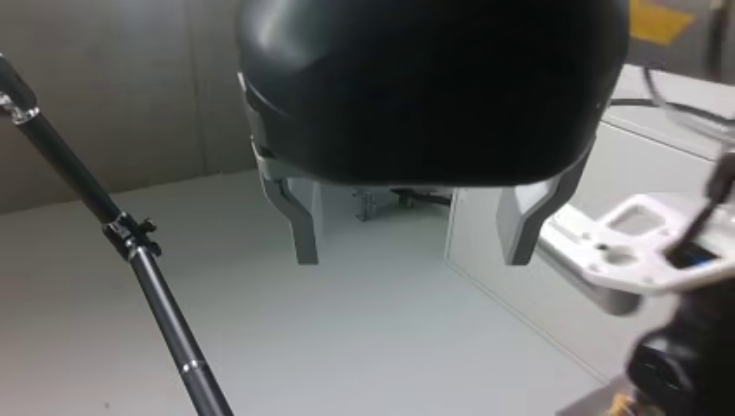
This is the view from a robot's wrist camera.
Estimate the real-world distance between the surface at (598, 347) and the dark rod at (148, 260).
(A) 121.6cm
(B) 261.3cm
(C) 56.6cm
(A) 121.6cm
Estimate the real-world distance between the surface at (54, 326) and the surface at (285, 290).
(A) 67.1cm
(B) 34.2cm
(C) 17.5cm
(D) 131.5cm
(A) 67.1cm
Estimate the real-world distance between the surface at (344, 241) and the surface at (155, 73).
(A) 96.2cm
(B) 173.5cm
(A) 96.2cm
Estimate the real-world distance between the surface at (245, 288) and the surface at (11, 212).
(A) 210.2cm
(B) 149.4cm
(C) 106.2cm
(C) 106.2cm
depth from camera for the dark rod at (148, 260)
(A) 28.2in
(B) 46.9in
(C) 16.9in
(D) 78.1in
(A) 28.2in
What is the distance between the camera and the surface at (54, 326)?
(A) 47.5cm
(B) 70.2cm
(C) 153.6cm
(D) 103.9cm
(C) 153.6cm
